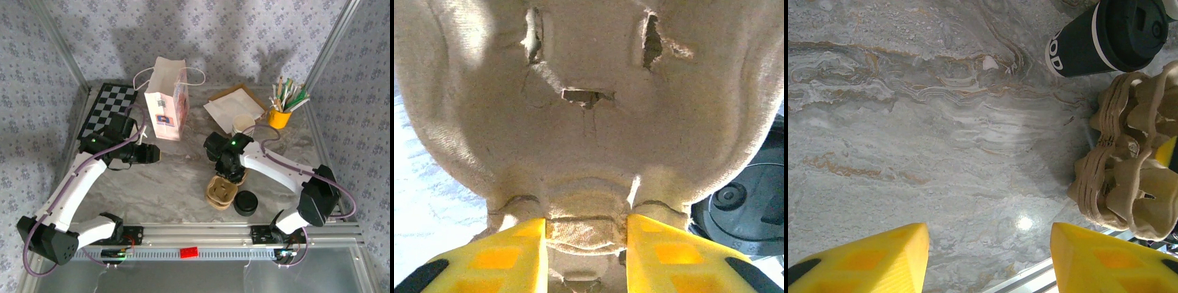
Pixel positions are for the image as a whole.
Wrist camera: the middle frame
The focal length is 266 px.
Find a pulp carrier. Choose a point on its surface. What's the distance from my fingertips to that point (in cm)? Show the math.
Where the fingertips would meet: at (586, 230), depth ≈ 9.3 cm
Pulp carrier: at (583, 68), depth ≈ 10.9 cm
Forward = object depth − fingertip depth = 10.9 − 9.3 = 1.6 cm
Right of the fingertips ≈ -0.1 cm
Down from the fingertips ≈ -6.1 cm
Total distance = √(forward² + right² + down²) = √(1.6² + (-0.1)² + (-6.1)²) = 6.3 cm
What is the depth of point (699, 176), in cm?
8.6
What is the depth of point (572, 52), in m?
0.11
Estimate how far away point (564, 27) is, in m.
0.10
